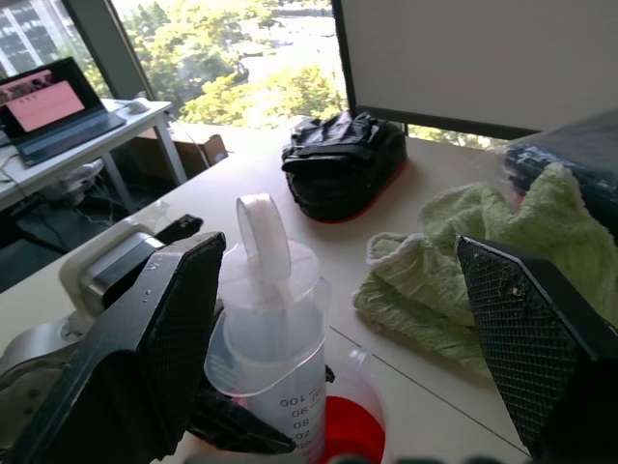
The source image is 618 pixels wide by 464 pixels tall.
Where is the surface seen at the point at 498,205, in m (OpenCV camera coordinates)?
(0.193, -0.026, 0.374)

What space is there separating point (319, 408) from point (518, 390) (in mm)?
172

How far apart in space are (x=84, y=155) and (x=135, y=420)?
3.577 feet

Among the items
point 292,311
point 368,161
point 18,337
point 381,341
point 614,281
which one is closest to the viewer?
point 292,311

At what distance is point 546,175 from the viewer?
34.4 centimetres

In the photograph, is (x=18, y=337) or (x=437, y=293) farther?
(x=437, y=293)

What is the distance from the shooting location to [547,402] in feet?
0.22

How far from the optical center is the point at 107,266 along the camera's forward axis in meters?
0.18

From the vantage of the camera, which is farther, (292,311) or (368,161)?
(368,161)

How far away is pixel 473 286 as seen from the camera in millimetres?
96

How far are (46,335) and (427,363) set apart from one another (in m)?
0.30

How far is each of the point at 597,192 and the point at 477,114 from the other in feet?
1.38

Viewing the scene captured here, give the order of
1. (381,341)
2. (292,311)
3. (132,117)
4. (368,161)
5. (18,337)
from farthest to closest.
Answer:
1. (132,117)
2. (368,161)
3. (381,341)
4. (18,337)
5. (292,311)

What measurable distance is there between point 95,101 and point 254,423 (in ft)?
3.82

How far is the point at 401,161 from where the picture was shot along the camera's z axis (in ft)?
1.93

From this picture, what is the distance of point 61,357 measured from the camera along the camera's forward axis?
22.4cm

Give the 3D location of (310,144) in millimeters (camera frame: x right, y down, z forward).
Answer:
(15, -132, 584)

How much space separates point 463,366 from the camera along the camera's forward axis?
334 millimetres

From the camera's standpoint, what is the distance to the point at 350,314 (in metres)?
0.42

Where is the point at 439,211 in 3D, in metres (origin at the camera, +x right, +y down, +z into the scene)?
(0.175, -0.026, 0.485)

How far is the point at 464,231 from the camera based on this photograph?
0.40 m

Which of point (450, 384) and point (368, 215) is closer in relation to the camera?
point (450, 384)

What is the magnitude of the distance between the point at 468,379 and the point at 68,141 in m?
1.11
